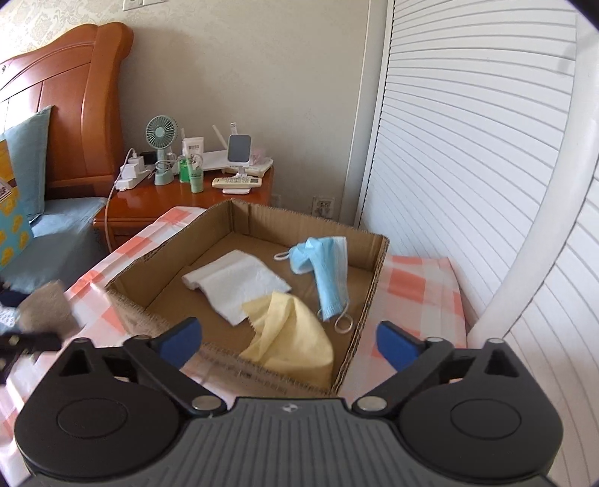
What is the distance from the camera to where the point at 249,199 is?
723mm

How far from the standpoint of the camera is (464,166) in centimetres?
42.0

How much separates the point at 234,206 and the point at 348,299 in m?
0.230

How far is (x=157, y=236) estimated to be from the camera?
45.7cm

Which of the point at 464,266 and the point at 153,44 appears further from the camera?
the point at 153,44

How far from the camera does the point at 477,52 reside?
1.058 feet

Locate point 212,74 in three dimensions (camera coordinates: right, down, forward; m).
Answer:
(-0.285, -0.572, 0.789)

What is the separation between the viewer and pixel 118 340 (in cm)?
27.9

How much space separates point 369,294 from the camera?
0.898 feet

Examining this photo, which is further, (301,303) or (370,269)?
(370,269)

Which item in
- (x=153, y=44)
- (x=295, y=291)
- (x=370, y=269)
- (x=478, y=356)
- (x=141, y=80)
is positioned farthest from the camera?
(x=141, y=80)

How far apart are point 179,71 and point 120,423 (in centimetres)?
102.7

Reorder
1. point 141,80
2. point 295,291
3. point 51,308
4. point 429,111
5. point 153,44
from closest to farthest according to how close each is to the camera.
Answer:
1. point 51,308
2. point 295,291
3. point 429,111
4. point 153,44
5. point 141,80

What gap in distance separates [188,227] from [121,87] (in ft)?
2.745

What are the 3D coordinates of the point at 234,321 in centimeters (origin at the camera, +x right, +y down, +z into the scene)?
(-7.2, 8.6, 29.8)

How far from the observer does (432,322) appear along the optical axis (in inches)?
13.40

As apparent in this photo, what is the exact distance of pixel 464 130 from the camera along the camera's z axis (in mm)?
407

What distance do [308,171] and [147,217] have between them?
1.989 feet

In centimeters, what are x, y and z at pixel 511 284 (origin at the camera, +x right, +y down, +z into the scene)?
(25.2, 4.5, 26.0)

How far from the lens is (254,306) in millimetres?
315

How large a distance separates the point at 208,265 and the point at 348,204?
805mm

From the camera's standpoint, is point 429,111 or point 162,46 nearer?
point 429,111

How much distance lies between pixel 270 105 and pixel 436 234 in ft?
2.239
